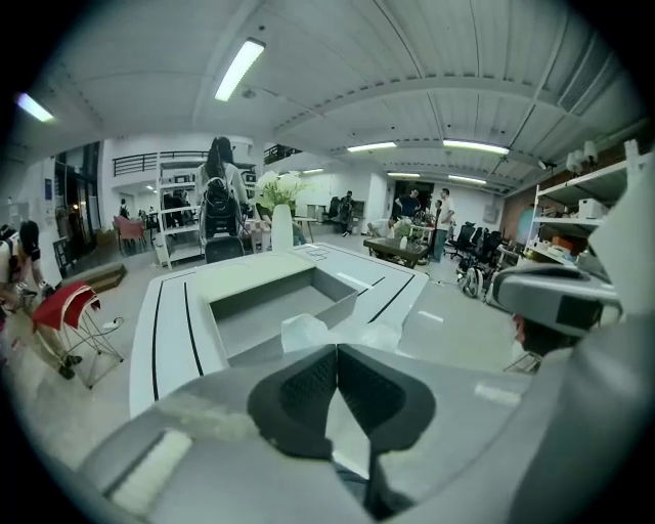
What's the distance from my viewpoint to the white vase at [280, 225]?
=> 48.4 cm
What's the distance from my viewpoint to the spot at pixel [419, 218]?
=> 341.7 cm
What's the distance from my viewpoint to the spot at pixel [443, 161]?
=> 322.1 cm
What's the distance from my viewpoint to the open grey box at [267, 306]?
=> 30.0 cm
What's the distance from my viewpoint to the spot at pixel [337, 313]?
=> 26.7 cm
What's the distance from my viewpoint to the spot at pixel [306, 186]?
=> 44.4 cm
